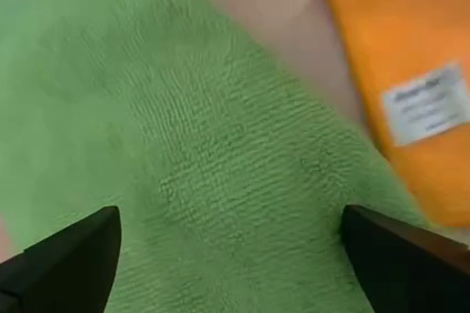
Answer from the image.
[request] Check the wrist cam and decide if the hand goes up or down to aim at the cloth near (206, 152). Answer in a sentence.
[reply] To be aimed dead at the cloth near (206, 152), I should move in my camera view up.
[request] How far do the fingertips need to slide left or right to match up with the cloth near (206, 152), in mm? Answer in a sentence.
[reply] The side-to-side move that centers the gripper on the cloth near (206, 152) is 7 mm left.
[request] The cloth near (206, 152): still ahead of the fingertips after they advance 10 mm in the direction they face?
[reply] yes
